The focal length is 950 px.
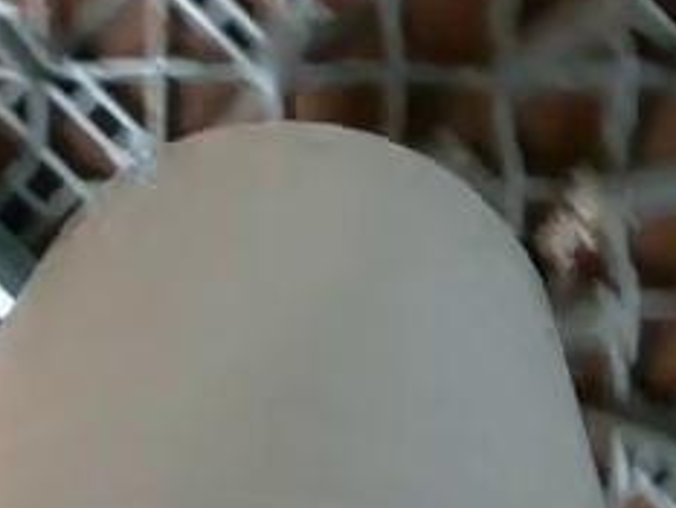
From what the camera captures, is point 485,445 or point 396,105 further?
point 396,105

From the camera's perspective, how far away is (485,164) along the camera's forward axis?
0.319 m

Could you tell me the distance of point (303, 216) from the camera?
3.67 inches

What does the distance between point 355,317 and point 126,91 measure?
0.752 feet

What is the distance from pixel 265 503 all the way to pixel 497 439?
0.077ft

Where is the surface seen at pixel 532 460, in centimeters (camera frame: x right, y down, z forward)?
(1.6, 1.7, 8.1)

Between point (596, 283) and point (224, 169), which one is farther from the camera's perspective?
point (596, 283)

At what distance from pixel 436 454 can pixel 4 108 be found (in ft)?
0.833

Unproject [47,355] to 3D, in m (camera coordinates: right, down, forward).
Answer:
(-0.026, 0.009, 0.081)

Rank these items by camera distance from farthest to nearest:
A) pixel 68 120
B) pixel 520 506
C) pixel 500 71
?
pixel 500 71, pixel 68 120, pixel 520 506

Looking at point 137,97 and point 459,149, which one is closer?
point 137,97

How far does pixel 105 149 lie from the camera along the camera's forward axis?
0.966 ft

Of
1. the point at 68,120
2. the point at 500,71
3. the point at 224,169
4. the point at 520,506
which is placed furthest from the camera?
the point at 500,71

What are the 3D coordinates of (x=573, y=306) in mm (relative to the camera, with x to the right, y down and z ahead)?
(78, 17, 325)

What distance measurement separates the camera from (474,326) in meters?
0.090

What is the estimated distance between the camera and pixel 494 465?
0.076 m

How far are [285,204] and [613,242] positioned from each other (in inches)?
9.83

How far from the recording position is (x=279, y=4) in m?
0.300

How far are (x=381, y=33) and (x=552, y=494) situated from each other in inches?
9.70

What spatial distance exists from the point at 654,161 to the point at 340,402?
276mm

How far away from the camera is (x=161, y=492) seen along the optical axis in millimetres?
65

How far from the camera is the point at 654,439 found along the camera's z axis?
32.1 cm

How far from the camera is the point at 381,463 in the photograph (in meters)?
0.070
